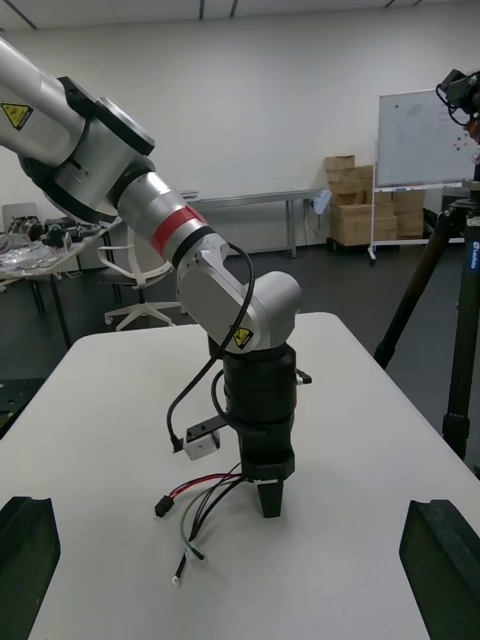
- more remote of the point at (316, 457) and the point at (143, 280): The point at (143, 280).
- more remote of the point at (226, 554) and the point at (99, 309): The point at (99, 309).
- more remote of the point at (231, 407) and the point at (281, 1): The point at (281, 1).
